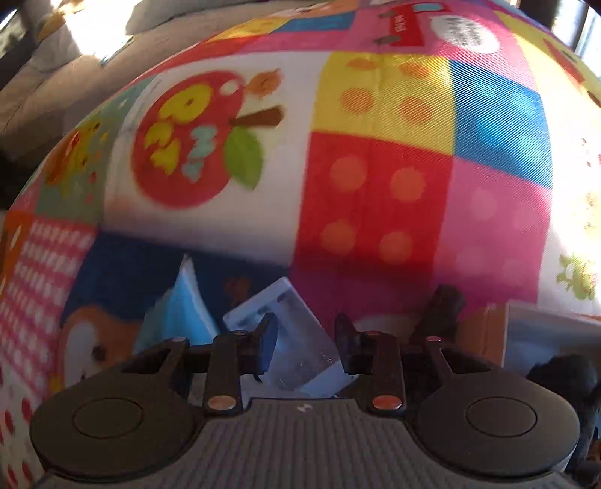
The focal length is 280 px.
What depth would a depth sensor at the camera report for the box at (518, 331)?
That's 10.9 cm.
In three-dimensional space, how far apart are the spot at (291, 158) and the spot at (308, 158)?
I get 1.2 cm.
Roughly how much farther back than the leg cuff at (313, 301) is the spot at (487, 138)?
I don't see a leg cuff.
